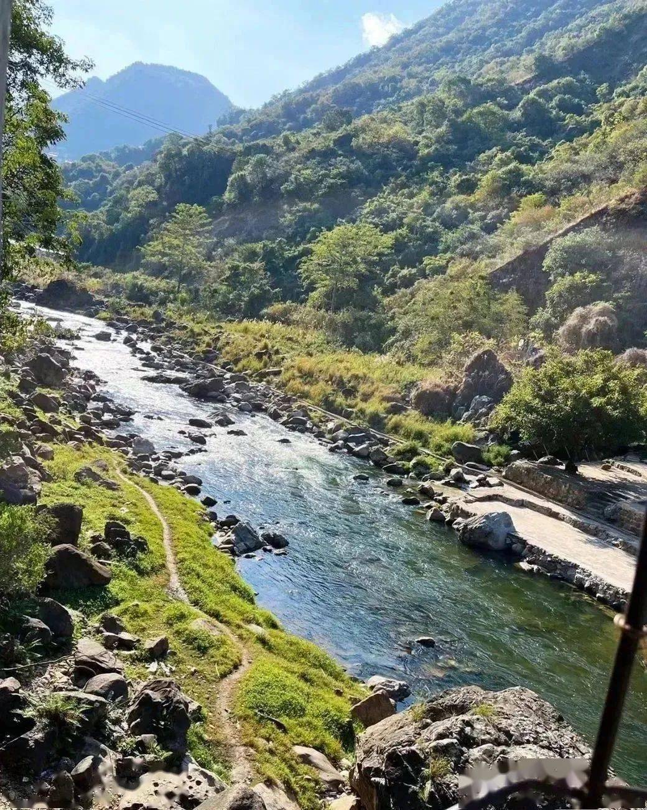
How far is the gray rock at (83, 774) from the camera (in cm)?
587.1
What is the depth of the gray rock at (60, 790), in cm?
556.2
